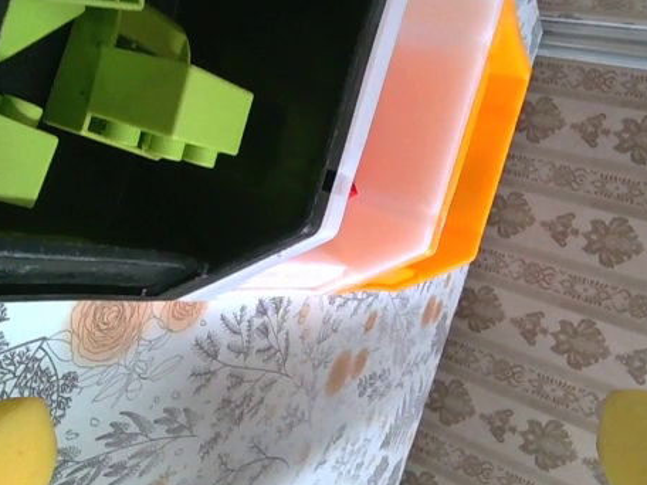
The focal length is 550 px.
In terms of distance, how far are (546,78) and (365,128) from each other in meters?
0.699

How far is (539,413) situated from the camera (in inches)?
29.50

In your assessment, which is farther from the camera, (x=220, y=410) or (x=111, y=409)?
(x=220, y=410)

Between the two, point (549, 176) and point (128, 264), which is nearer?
point (128, 264)

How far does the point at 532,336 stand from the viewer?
761 millimetres

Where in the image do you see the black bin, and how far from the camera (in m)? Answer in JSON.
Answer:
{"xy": [71, 272], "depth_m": 0.144}

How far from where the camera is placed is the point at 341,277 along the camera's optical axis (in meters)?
0.285

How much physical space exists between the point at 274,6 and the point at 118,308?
0.423 feet

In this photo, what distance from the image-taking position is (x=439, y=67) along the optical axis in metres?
0.283

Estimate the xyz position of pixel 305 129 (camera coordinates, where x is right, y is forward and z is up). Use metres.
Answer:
(-0.006, 0.176, 0.036)

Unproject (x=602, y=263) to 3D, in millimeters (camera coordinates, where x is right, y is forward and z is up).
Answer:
(367, 730, -27)

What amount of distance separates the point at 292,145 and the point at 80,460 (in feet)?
0.513

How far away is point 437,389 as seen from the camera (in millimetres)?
810

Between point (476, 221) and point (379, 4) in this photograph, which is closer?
point (379, 4)

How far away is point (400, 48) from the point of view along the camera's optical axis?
0.292m

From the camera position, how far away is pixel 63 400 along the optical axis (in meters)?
0.208

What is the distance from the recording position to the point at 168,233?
0.646ft

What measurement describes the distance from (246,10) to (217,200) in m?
0.068
